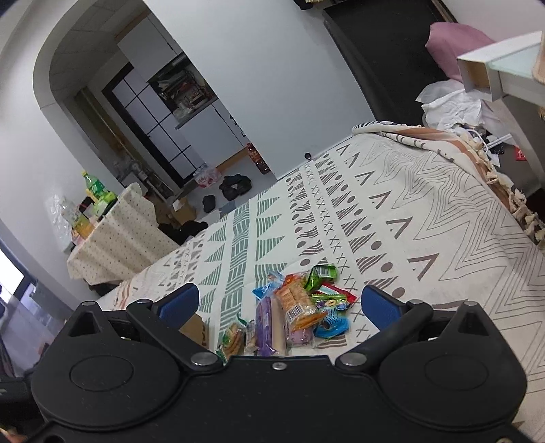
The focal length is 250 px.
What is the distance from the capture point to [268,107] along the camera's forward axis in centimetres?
144.9

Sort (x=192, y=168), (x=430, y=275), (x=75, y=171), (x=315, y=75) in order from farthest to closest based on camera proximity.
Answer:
(x=192, y=168) > (x=75, y=171) > (x=315, y=75) > (x=430, y=275)

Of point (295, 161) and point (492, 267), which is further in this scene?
point (295, 161)

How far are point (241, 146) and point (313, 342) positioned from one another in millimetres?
2714

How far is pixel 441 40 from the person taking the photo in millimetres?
403

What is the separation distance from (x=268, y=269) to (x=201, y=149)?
8.546 feet

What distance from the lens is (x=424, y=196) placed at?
349 mm

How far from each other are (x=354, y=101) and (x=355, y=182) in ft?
4.024

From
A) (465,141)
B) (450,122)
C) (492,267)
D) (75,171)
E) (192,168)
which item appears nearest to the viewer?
(492,267)

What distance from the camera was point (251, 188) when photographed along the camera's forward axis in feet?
6.716

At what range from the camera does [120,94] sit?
8.527 ft

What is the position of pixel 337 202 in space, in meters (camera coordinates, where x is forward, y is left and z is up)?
(0.500, -0.115, 0.044)

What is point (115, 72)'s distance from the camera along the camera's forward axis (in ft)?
7.881

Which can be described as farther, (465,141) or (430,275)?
(465,141)

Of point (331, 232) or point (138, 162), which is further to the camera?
point (138, 162)

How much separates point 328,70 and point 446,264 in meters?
1.455

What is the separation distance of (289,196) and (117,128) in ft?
11.153

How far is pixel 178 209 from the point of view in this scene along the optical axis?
2.203 metres

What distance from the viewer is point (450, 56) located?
407 millimetres

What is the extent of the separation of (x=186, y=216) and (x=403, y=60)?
82.81 inches

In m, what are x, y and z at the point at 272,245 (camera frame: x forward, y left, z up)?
(0.529, 0.015, -0.044)

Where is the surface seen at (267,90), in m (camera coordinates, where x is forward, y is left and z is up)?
(1.384, 0.070, 0.808)

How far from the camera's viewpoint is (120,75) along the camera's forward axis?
2442 millimetres
